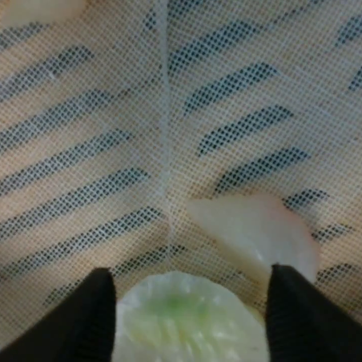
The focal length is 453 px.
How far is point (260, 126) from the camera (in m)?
0.129
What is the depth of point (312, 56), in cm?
12.5
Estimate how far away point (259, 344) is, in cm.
13.4
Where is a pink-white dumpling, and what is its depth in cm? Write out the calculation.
Pixel: (254, 236)
Opposite edges: (231, 262), (285, 207)
Apparent span = sqrt((285 - 231)^2 + (262 - 207)^2) = 77 px
Real span: about 2.3 cm
Distance = focal length * real span / apparent span = 453 * 2.3 / 77 = 13.5 cm
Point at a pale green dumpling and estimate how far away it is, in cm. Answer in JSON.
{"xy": [187, 321], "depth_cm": 13.6}
